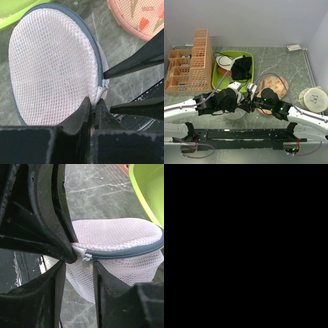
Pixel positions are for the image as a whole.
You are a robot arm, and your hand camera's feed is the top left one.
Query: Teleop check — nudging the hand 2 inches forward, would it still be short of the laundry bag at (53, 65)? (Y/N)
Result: N
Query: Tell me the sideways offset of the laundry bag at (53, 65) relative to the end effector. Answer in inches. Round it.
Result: 2 inches to the left
